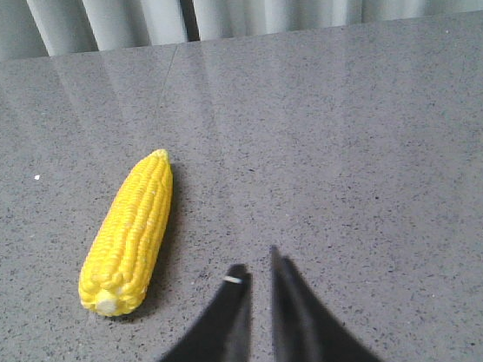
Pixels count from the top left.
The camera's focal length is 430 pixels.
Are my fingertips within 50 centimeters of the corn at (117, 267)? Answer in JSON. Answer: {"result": true}
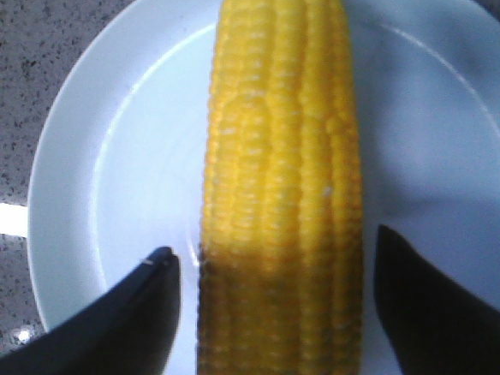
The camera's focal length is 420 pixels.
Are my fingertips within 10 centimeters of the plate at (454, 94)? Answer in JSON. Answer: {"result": true}
